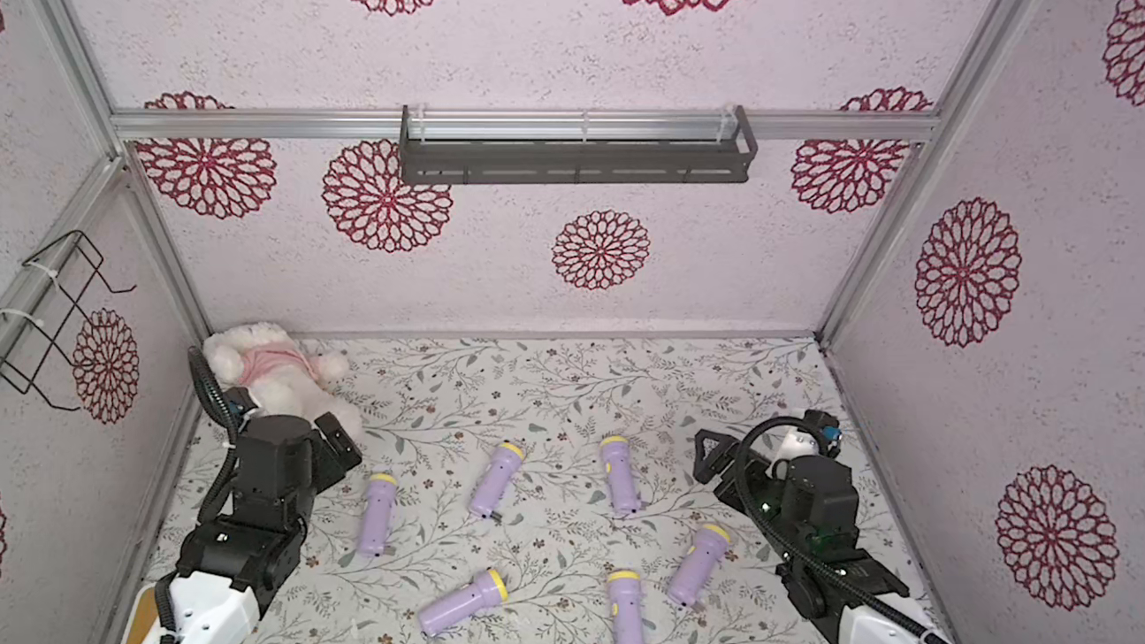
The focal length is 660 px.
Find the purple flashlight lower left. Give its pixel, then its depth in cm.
(492, 589), 88.5 cm
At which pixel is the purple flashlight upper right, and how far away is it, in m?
(615, 452), 1.026 m
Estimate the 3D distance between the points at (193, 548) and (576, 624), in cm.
53.3
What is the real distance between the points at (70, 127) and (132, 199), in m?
0.140
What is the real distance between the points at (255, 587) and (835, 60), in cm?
97.1
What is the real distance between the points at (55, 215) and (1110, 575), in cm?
132.3
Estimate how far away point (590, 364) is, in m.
1.199
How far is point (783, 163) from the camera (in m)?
1.018
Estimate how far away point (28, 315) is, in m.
0.752
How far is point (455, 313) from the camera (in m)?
1.253
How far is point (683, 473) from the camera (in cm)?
104.5
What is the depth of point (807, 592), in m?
0.614
